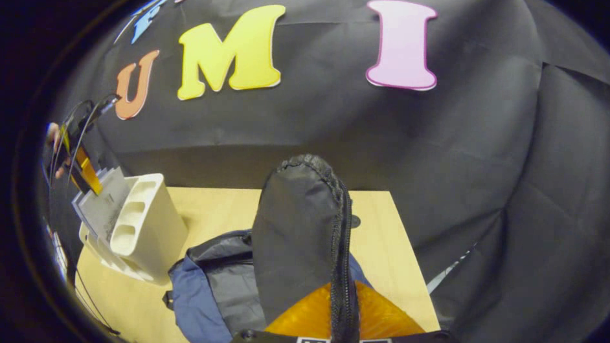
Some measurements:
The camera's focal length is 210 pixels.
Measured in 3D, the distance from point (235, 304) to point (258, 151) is 47.0 cm.
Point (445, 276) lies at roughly 78.6 cm from the camera.
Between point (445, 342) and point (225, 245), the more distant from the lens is point (225, 245).
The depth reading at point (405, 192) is 64.1 cm.
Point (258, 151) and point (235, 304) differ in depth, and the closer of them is point (235, 304).
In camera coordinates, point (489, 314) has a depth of 40.4 cm.
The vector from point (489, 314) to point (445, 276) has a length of 38.2 cm.
